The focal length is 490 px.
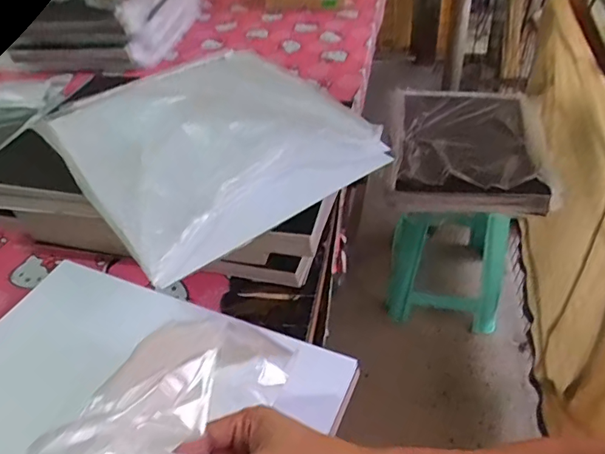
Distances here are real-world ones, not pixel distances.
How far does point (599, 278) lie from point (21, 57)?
1.719 metres

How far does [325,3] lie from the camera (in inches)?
63.73

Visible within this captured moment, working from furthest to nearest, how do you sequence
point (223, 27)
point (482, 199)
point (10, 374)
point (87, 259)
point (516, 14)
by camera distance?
1. point (516, 14)
2. point (223, 27)
3. point (482, 199)
4. point (87, 259)
5. point (10, 374)

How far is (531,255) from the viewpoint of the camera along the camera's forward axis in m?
1.677

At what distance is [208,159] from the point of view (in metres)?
0.713

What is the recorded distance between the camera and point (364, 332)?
181.6cm

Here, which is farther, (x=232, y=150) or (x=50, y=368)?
(x=232, y=150)

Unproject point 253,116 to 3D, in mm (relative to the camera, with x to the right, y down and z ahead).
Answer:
(-76, -172, 762)

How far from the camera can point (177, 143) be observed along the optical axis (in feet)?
2.471

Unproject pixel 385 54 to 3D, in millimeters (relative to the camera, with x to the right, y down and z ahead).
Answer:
(400, -833, 2349)

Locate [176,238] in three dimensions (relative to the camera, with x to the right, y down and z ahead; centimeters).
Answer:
(-16.1, 1.5, 62.2)

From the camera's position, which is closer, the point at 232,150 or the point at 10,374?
the point at 10,374

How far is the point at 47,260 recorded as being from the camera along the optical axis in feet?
2.859

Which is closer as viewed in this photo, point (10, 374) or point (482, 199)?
point (10, 374)

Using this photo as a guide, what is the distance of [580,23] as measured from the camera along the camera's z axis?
123.7cm

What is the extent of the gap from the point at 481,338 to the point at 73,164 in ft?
4.879

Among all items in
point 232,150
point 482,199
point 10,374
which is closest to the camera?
point 10,374

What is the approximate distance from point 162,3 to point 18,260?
38.09 inches

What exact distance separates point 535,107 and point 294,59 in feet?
2.855

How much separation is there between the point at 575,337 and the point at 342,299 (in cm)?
79.2

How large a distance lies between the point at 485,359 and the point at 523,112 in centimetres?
86.7

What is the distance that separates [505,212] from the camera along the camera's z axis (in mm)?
1373

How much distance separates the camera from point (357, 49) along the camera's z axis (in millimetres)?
1500
